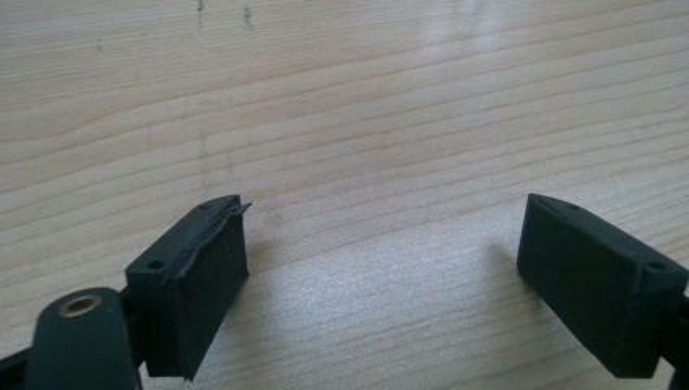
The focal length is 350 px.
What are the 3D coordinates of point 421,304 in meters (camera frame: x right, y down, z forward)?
(0.022, 0.032, 0.102)

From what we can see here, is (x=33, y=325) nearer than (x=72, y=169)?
Yes

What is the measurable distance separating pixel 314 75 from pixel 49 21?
12.8cm

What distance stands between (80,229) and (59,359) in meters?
0.082

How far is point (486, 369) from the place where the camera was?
0.094 m

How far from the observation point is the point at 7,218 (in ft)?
0.380

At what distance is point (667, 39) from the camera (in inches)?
5.87

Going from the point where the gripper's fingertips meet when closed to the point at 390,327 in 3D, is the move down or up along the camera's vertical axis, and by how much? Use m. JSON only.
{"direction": "down", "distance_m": 0.030}

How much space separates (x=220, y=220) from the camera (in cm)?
8.0

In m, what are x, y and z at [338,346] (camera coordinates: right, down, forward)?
(-0.002, 0.042, 0.097)

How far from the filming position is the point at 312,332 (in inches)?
3.88

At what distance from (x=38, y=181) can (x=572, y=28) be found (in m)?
0.220

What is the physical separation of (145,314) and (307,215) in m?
0.060

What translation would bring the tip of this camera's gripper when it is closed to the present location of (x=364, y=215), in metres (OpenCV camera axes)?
(-0.003, -0.001, 0.001)

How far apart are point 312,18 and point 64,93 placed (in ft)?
0.352

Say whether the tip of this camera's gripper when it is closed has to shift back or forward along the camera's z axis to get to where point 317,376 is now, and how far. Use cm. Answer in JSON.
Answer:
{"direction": "back", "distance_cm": 2.0}

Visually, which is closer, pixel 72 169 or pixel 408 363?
pixel 408 363

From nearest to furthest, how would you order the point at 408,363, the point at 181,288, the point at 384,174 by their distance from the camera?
1. the point at 181,288
2. the point at 408,363
3. the point at 384,174

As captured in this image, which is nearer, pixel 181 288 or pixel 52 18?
pixel 181 288

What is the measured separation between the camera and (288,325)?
100mm

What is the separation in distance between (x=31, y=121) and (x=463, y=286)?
16.7cm

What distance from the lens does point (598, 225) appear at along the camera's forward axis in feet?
0.240

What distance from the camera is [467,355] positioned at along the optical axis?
0.095m

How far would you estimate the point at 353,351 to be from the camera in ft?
0.316

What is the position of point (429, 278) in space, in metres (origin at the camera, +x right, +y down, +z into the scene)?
(0.025, 0.025, 0.105)

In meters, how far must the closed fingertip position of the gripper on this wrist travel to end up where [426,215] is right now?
0.017

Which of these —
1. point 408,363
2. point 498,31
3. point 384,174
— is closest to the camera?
point 408,363
